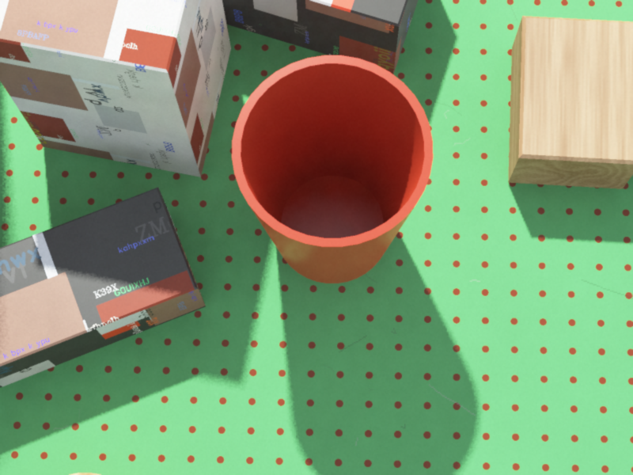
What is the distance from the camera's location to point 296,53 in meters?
0.586

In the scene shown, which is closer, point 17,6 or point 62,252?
point 17,6

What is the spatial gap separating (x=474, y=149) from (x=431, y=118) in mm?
23

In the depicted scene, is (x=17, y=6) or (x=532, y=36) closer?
(x=17, y=6)

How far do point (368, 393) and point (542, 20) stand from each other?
0.167m

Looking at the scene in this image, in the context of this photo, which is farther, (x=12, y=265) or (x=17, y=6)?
(x=12, y=265)

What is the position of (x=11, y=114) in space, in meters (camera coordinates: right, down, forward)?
(-0.131, -0.053, 0.580)

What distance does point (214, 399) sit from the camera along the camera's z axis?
54.8cm

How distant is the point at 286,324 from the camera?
55.6 centimetres

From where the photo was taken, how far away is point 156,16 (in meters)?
0.460

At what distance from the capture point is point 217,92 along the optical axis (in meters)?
0.573

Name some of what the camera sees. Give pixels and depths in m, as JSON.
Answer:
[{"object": "cup", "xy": [332, 162], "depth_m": 0.555}]

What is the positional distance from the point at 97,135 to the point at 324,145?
0.300 feet

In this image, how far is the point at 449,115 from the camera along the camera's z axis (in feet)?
1.895

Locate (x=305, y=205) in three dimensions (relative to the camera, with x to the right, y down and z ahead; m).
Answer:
(-0.005, -0.013, 0.564)

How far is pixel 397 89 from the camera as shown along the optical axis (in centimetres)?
47.1

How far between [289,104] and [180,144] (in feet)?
0.193

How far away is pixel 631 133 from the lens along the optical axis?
0.537m
